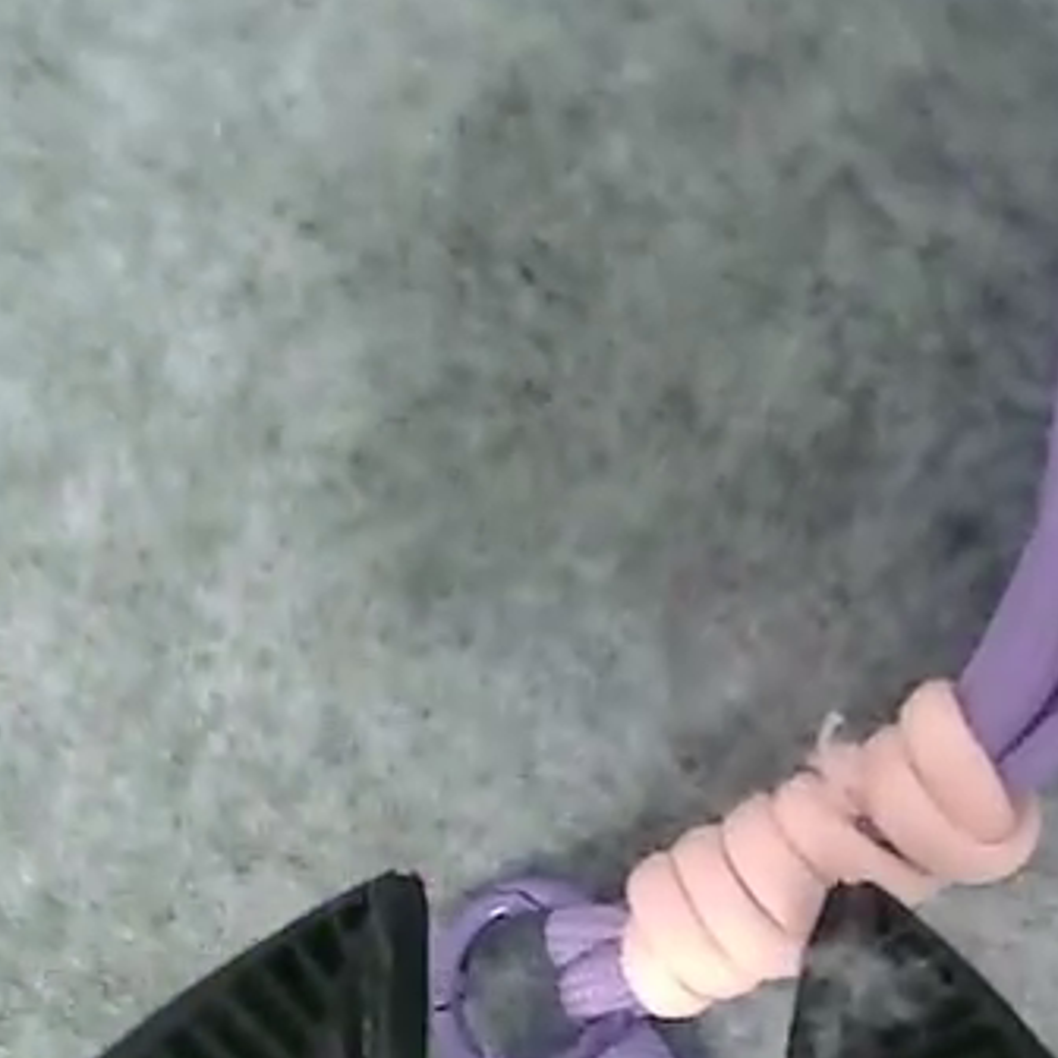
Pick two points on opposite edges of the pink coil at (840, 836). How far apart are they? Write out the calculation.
Physical span ≈ 4.1 cm
Edges: (621, 938), (993, 766)
Span in the image = √((993 - 621)² + (938 - 766)²) = 410 px
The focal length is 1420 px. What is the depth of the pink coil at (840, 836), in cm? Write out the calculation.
Distance from the camera = focal length · physical span / span in the image = 1420 · 4.1 / 410 = 14.2 cm
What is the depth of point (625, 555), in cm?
14.6
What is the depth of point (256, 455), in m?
0.158
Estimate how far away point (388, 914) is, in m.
0.119
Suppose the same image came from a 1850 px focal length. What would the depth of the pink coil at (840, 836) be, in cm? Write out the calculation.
Distance from the camera = focal length · physical span / span in the image = 1850 · 4.1 / 410 = 18.5 cm
